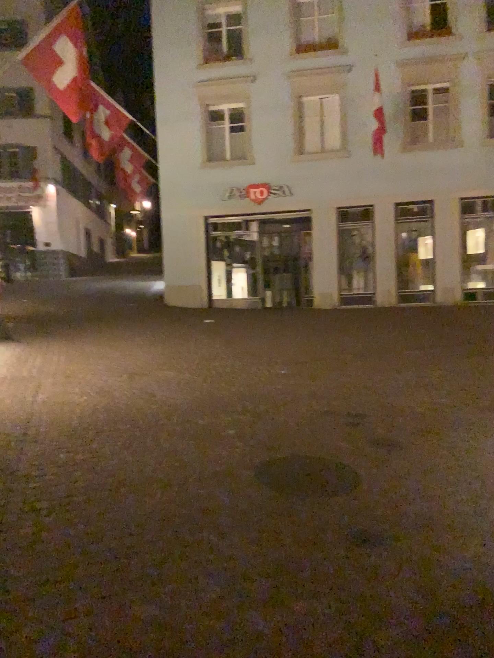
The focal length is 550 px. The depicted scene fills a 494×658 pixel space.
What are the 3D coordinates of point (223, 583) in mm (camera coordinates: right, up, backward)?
(-101, -1198, -2506)

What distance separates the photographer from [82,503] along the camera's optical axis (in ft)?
10.8

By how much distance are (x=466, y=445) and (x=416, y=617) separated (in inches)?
87.0

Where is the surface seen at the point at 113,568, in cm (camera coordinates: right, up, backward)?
(-64, -118, -263)

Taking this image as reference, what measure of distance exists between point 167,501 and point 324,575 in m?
1.15

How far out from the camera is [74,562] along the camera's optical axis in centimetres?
267

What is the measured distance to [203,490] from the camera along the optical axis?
3482 mm

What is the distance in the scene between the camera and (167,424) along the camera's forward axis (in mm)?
4801

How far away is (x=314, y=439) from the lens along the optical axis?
4.39m

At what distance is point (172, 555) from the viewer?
2744 millimetres

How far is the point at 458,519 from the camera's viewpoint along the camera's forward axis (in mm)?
3123

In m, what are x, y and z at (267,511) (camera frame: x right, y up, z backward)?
(0.13, -1.11, -3.21)

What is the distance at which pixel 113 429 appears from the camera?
4.65 m

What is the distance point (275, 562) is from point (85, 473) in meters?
1.65

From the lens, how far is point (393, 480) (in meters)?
3.62
